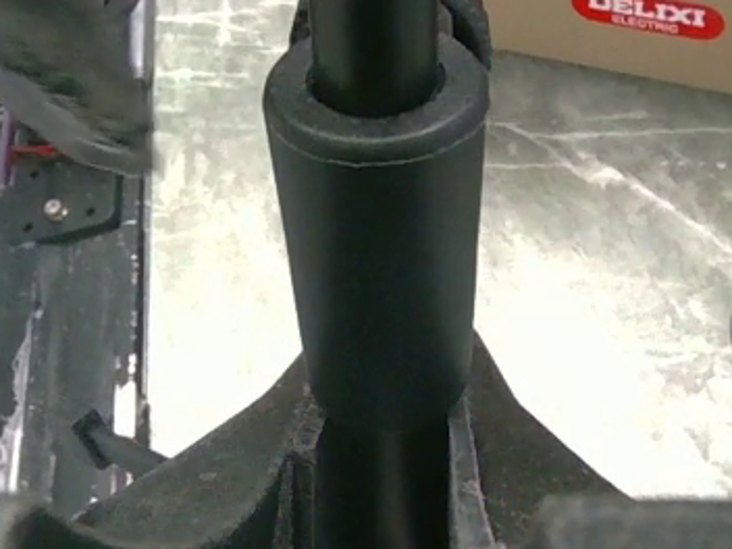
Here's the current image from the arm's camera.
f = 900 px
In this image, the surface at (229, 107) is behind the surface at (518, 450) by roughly 49 cm.
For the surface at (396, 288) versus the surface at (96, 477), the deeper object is the surface at (96, 477).
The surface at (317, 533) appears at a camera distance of 10 cm.
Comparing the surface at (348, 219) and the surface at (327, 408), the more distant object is the surface at (327, 408).
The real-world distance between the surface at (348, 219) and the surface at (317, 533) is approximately 4 cm.
